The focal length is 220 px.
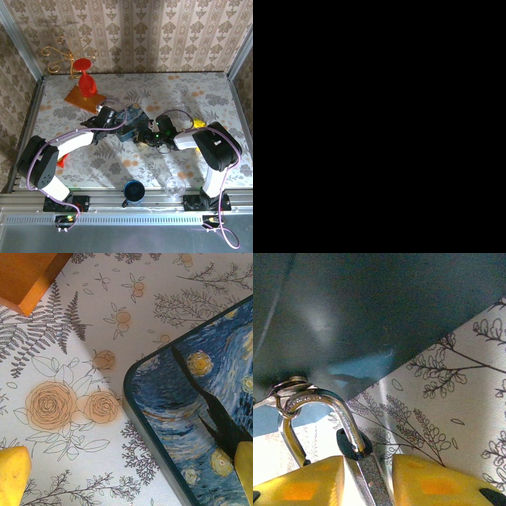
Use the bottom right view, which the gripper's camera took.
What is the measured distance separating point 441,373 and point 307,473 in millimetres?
58

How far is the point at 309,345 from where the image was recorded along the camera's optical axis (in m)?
0.062

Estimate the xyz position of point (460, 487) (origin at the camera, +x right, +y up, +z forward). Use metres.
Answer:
(0.023, -0.031, 0.066)

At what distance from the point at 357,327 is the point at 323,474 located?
0.159 feet

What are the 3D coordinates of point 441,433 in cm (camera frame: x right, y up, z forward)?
(2.3, -2.0, 8.3)

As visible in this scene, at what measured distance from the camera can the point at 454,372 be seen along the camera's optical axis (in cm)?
7.7

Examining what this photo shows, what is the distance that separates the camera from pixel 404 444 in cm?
9.7

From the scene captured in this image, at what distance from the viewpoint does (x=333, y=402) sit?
80mm

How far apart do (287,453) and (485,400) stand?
0.653 ft

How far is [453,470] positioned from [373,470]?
0.111 feet

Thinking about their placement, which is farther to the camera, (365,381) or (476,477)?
(365,381)

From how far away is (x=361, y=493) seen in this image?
0.333 feet

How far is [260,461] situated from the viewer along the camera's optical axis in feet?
0.996

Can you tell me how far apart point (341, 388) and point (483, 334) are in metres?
0.061

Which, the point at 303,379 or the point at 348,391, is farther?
the point at 348,391

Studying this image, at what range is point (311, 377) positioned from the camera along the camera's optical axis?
0.081 m

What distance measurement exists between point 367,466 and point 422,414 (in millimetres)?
32

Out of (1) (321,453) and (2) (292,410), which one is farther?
(1) (321,453)

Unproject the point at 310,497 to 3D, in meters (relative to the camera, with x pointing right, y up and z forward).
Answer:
(-0.021, -0.037, 0.068)

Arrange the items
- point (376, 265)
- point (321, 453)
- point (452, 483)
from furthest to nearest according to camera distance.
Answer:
point (321, 453) > point (452, 483) > point (376, 265)

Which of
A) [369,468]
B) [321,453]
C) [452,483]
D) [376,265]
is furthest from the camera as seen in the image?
[321,453]

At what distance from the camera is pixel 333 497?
0.202ft

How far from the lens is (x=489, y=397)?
0.228 feet
